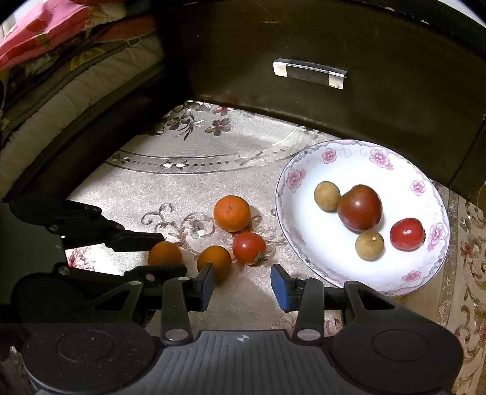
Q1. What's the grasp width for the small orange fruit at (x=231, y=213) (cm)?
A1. 3.4 cm

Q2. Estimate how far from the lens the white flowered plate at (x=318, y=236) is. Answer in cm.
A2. 19.9 cm

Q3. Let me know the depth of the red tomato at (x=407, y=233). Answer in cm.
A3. 16.2 cm

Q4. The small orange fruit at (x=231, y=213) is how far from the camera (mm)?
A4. 205 mm

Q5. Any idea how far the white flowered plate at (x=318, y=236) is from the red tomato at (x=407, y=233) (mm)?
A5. 86 mm

